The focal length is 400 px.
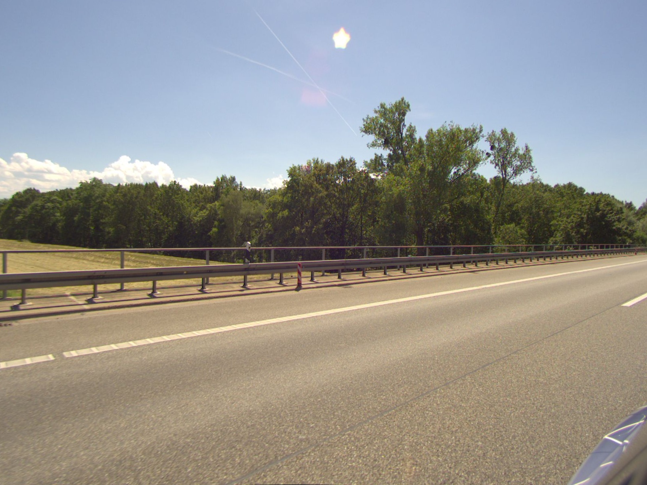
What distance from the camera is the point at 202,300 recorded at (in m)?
9.24

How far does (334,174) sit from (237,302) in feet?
238

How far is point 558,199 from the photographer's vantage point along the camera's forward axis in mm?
82679

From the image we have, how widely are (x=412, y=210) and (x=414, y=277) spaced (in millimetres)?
56486

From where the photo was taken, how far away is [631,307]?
9.30m

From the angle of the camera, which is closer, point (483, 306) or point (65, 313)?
point (65, 313)

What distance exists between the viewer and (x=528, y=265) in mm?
23262

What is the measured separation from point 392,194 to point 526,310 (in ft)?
189

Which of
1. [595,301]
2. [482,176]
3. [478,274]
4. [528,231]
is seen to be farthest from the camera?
[528,231]

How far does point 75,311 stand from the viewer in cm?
751

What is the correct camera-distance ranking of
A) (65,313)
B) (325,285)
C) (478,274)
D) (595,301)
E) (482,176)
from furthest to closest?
(482,176) > (478,274) > (325,285) > (595,301) > (65,313)

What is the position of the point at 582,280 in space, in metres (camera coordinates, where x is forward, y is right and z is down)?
(15.54, 9.51, 1.34)

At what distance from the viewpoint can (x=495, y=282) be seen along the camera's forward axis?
46.2 ft

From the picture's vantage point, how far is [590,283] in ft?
47.5

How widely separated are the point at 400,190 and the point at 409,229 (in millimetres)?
8558

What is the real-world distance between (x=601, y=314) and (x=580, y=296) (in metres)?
2.96

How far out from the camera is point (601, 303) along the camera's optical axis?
31.9ft

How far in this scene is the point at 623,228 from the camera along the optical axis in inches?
2661

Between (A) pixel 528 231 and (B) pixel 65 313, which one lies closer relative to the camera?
(B) pixel 65 313

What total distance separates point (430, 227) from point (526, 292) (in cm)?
6942

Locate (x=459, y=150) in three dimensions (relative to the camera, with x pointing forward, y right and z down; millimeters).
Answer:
(71563, 23518, -15478)

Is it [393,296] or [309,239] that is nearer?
[393,296]

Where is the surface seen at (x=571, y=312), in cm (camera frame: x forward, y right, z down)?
(848, 498, 136)
